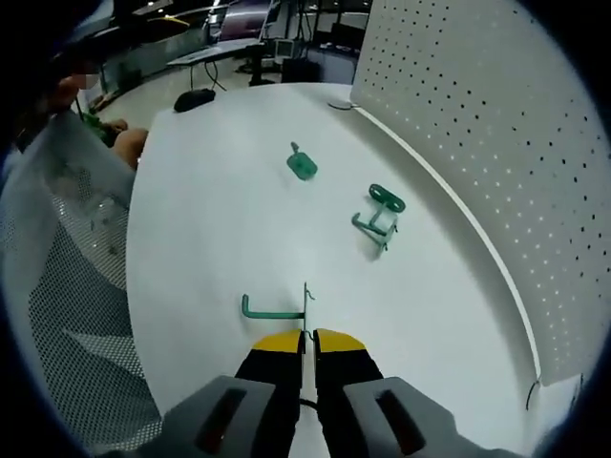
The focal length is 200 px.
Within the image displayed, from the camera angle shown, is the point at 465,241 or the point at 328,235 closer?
the point at 328,235

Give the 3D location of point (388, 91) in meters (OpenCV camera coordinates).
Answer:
(0.142, -0.260, 0.272)

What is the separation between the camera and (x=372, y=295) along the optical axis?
156 millimetres

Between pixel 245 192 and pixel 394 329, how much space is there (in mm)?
191

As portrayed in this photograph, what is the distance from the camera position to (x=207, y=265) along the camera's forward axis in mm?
152

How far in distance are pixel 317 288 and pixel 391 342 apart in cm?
7.6

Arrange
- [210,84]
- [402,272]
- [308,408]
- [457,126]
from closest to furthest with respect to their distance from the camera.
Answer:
1. [308,408]
2. [402,272]
3. [457,126]
4. [210,84]

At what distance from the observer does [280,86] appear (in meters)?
0.415

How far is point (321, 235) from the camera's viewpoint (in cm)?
18.2

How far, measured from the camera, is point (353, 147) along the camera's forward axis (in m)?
0.272

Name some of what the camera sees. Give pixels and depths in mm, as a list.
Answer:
- white table [211, 239]: 165 mm
- hook [277, 315]: 136 mm

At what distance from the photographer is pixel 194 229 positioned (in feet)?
0.553

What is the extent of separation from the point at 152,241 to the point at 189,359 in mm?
117

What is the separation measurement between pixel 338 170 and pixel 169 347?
253 millimetres

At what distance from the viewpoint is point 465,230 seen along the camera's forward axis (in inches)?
8.48

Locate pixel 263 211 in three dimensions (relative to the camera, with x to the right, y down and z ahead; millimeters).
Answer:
(-44, -23, 189)

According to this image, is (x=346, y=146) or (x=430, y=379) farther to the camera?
(x=346, y=146)

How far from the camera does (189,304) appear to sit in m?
0.132
